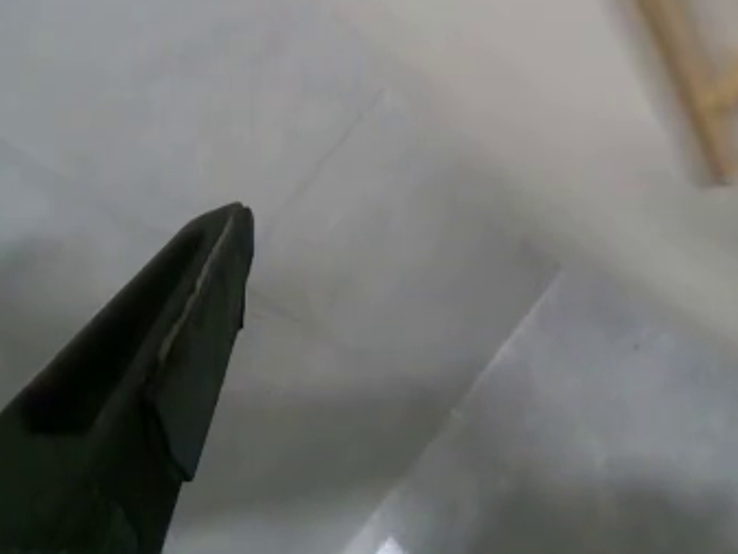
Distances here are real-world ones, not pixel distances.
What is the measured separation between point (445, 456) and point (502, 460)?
69 mm

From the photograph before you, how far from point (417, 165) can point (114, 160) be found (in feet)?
0.823

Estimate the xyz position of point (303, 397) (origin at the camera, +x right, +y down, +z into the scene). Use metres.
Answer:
(-0.059, 0.114, 0.710)

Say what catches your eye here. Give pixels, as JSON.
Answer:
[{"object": "handles", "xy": [662, 12]}]

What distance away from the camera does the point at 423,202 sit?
66.7 cm

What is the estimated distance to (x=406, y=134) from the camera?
2.032ft

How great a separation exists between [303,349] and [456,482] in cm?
29.8

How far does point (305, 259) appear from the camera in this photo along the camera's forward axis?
0.636m

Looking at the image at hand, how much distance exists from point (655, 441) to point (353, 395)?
12.49 inches

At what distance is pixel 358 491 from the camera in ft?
2.655

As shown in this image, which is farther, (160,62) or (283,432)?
(283,432)

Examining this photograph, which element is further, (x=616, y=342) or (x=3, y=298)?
(x=616, y=342)

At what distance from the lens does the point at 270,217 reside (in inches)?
23.50

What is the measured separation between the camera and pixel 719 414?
69.5 cm

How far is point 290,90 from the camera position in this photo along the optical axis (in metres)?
0.550

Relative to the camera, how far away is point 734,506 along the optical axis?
0.659 meters

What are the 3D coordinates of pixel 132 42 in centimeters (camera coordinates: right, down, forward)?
(-14.8, -15.0, 47.7)
